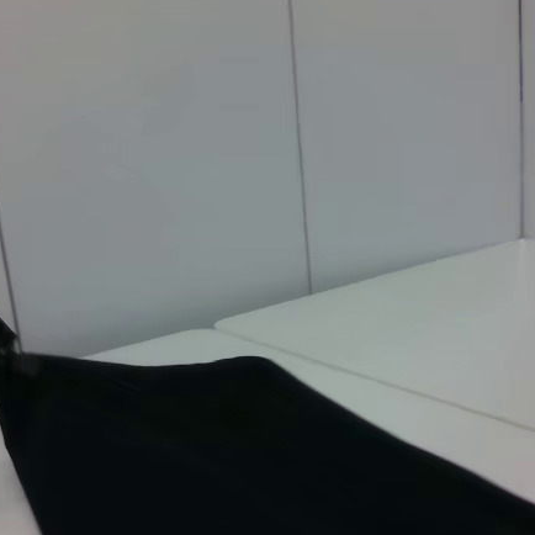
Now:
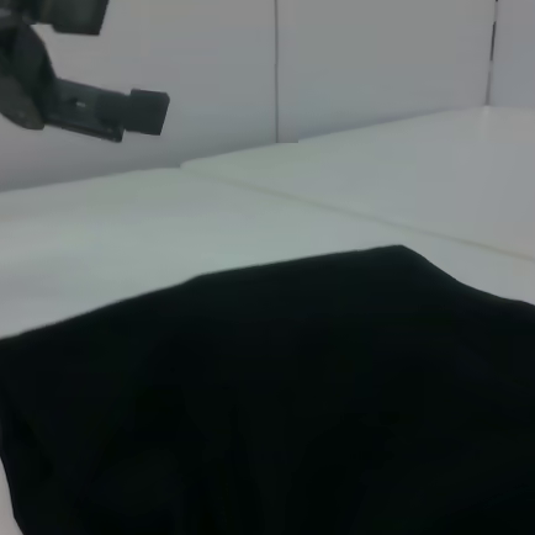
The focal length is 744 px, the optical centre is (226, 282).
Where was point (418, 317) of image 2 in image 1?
[452, 530]
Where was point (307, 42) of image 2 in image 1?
[333, 195]
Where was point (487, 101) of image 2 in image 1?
[522, 234]
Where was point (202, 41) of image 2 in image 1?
[230, 204]
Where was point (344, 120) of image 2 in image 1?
[377, 263]
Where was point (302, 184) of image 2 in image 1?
[334, 345]
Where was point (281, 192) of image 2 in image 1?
[313, 357]
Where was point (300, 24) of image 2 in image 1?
[325, 179]
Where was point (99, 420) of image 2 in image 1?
out of view
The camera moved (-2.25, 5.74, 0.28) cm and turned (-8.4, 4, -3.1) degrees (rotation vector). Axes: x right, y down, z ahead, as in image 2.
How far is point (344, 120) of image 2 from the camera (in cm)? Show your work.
Match in image 1: (377, 263)
Lens distortion: small
Without the rotation = (377, 263) rotated by (8.4, -4, 3.1) degrees = (329, 160)
Parallax in y = 160 - 120 = 40 px
Pixels from centre = 160 - 282 = -122 px
Depth = (focal length × move down - pixels from centre × move ahead) / parallax = (744 × 5.74 - (-122) × 0.28) / 40 = (4270.56 - (-34.16)) / 40 = 4304.72 / 40 = 107.6 cm
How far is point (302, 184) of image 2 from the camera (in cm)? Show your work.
Match in image 1: (334, 345)
Lens distortion: small
Without the rotation = (334, 345) rotated by (8.4, -4, 3.1) degrees = (281, 240)
Parallax in y = 240 - 184 = 56 px
Pixels from centre = 240 - 282 = -42 px
Depth = (focal length × move down - pixels from centre × move ahead) / parallax = (744 × 5.74 - (-42) × 0.28) / 56 = (4270.56 - (-11.76)) / 56 = 4282.32 / 56 = 76.5 cm
